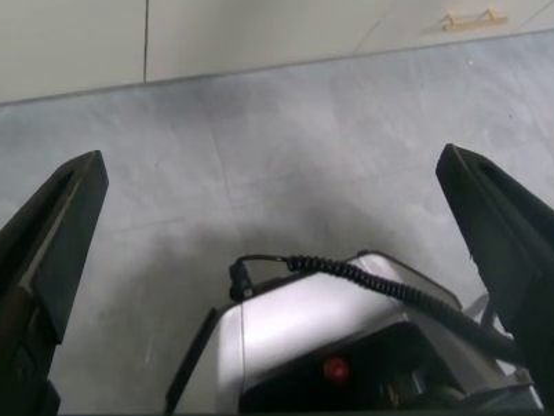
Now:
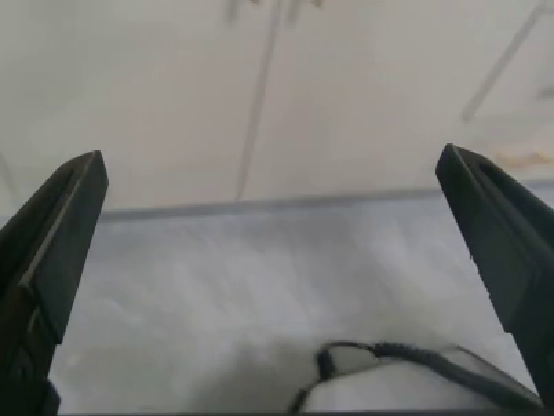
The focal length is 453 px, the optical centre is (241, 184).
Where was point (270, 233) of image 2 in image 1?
[188, 109]
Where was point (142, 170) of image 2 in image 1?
[7, 60]
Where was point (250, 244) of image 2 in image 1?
[165, 124]
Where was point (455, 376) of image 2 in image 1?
[366, 281]
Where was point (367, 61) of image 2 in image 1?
out of view
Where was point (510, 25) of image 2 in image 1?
out of view
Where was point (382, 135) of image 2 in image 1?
[314, 1]
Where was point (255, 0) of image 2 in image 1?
out of view
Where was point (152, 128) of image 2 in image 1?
[2, 12]
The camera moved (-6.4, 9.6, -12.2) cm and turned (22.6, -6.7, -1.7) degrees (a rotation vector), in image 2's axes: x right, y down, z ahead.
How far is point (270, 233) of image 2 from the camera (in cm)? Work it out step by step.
In image 1: (188, 109)
Lens distortion: small
Without the rotation = (188, 109) rotated by (-22.6, 6.7, 1.7) degrees = (241, 290)
Shift in y = 290 - 233 = 57 px
Pixels from centre = 290 - 184 = 106 px
Depth = (focal length * move down - pixels from centre * move ahead) / shift = (453 * 9.6 - 106 * (-12.2)) / 57 = (4348.8 - (-1293.2)) / 57 = 5642 / 57 = 99.0 cm
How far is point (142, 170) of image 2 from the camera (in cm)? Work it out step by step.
In image 1: (7, 60)
Lens distortion: small
Without the rotation = (7, 60) rotated by (-22.6, 6.7, 1.7) degrees = (77, 238)
Shift in y = 238 - 170 = 68 px
Pixels from centre = 238 - 184 = 54 px
Depth = (focal length * move down - pixels from centre * move ahead) / shift = (453 * 9.6 - 54 * (-12.2)) / 68 = (4348.8 - (-658.8)) / 68 = 5007.6 / 68 = 73.6 cm
